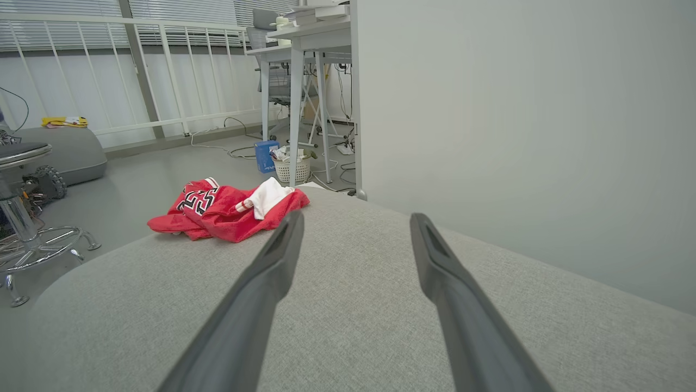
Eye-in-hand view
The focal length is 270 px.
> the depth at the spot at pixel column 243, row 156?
That's 220.2 centimetres.
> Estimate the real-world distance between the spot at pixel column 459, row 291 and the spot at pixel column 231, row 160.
approx 230.6 centimetres
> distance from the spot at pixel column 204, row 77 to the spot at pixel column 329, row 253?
Around 292.5 centimetres.
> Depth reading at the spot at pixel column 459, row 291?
7.1 centimetres, roughly.
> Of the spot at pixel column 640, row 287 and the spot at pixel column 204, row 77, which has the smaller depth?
The spot at pixel column 640, row 287 is closer.
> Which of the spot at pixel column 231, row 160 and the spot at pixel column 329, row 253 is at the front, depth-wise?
The spot at pixel column 329, row 253, by the look of it.
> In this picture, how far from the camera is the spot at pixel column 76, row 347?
Depth: 26.3 centimetres.
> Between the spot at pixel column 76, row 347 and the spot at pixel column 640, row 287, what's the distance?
My estimate is 78.5 centimetres.
